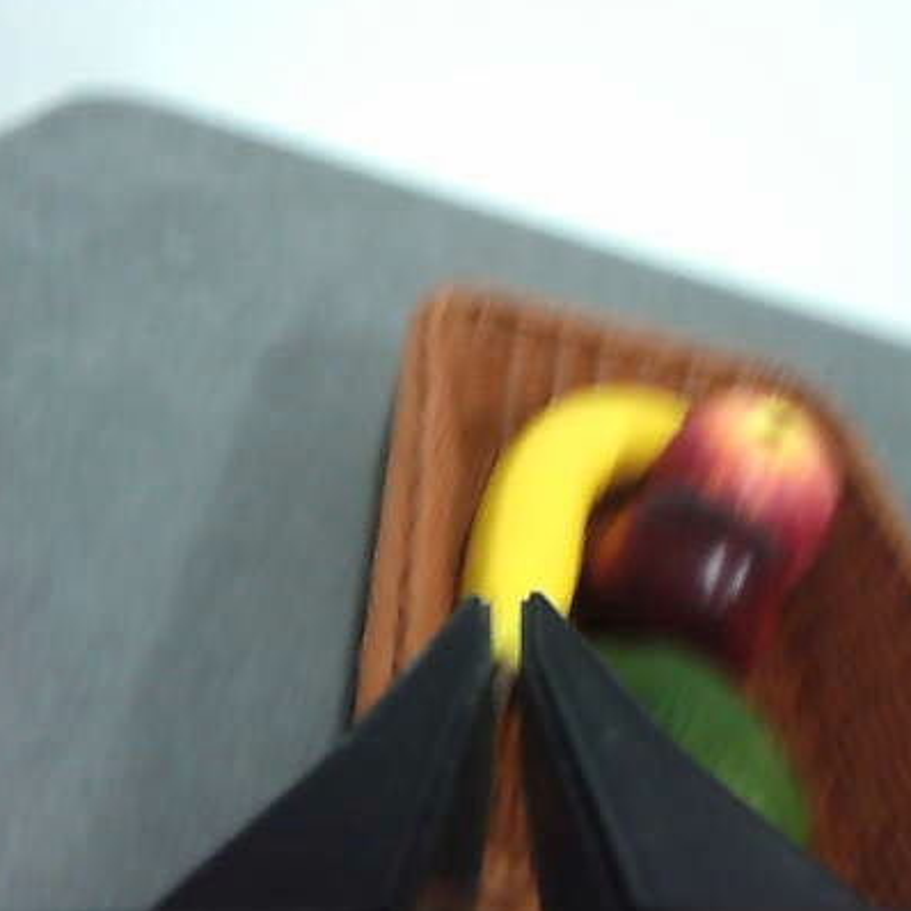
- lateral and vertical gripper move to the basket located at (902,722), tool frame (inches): right 4.9 / down 5.8
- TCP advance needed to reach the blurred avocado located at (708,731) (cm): 10.9
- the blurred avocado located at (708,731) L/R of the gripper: right
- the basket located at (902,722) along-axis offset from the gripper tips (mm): 165
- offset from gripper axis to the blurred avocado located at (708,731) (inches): right 1.9 / down 4.1
